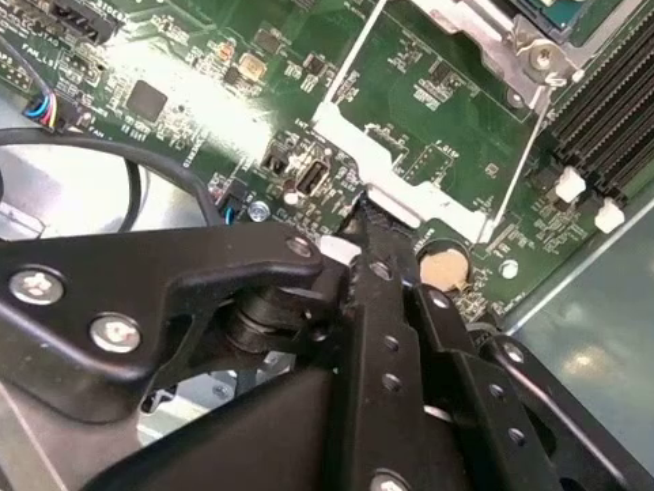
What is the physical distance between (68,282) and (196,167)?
12.5 centimetres

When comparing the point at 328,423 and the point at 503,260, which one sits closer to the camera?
the point at 328,423

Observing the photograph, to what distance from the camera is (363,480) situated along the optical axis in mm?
62

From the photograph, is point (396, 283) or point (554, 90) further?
point (554, 90)

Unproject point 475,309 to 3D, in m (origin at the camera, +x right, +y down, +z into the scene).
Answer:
(0.062, 0.027, 0.224)

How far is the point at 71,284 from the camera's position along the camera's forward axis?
74mm

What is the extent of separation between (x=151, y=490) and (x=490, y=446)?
0.049m

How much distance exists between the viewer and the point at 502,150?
7.47 inches

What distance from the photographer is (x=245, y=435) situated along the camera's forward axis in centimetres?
6.8

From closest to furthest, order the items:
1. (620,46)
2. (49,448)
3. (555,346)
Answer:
(49,448)
(620,46)
(555,346)

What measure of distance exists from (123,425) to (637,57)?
7.18 inches

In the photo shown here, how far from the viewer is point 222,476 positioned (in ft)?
0.201

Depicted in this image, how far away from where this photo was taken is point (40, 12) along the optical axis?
16.9cm

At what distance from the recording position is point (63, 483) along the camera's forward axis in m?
0.060

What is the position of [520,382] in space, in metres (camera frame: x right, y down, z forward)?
(0.040, 0.029, 0.110)

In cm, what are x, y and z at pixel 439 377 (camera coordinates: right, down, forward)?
(2.2, 2.6, 10.3)

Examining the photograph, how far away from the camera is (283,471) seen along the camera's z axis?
66 mm

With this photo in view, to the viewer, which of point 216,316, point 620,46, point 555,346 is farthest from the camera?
point 555,346

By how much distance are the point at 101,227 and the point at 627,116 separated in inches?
7.91

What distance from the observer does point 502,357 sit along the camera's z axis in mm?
117

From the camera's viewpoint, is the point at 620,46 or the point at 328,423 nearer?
the point at 328,423

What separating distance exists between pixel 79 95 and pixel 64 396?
144 millimetres

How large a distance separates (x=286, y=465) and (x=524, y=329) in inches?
6.79
